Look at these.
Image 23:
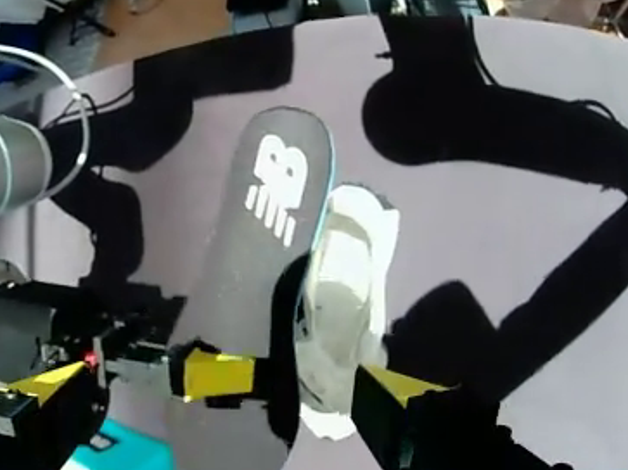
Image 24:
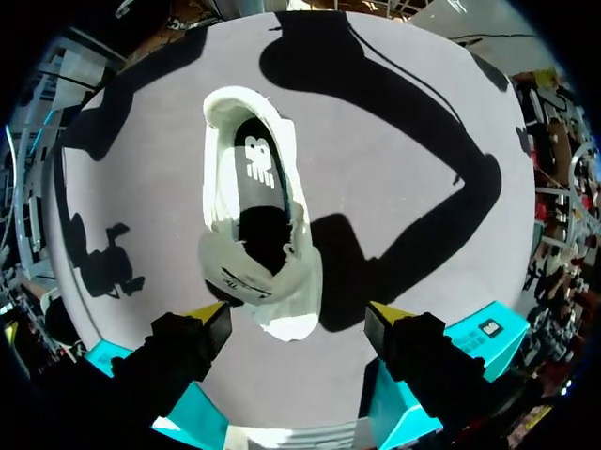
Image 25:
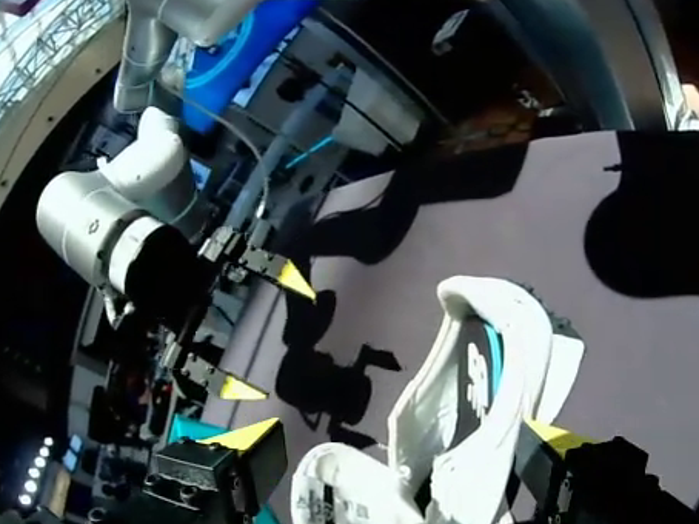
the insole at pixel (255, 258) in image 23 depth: 198 millimeters
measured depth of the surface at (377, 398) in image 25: 360 millimeters
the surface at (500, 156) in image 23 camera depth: 396 millimeters
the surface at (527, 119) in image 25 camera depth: 1478 millimeters
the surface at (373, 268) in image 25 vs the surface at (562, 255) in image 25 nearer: the surface at (562, 255) in image 25
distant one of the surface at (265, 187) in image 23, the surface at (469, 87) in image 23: the surface at (469, 87) in image 23
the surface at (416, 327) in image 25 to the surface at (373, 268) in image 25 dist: 150 millimeters
